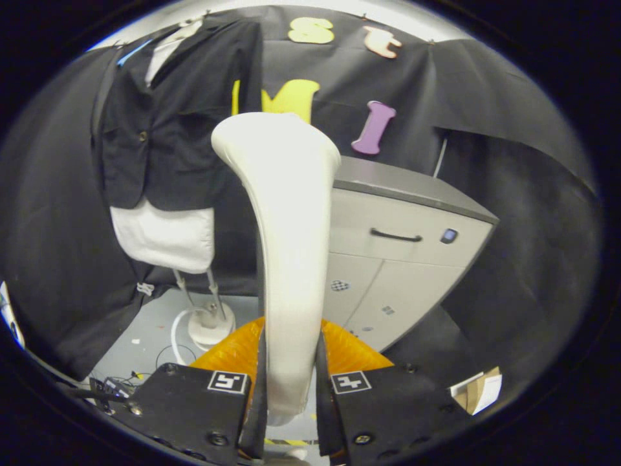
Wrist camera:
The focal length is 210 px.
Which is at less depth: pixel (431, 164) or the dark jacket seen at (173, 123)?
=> Going with the dark jacket seen at (173, 123).
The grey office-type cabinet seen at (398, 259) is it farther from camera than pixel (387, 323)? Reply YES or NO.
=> NO
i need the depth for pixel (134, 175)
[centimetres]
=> I'd say 32.9 centimetres.
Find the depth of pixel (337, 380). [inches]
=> I'd estimate 2.4 inches.
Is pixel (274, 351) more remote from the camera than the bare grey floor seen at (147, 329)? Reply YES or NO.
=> NO
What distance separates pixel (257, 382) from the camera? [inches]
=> Roughly 2.4 inches.
